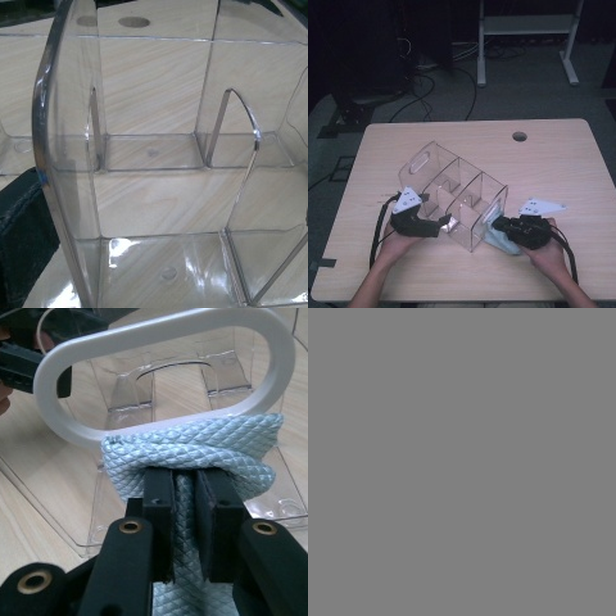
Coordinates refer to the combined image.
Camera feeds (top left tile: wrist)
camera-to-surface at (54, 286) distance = 147 mm
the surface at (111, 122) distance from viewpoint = 258 mm
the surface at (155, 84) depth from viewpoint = 309 mm
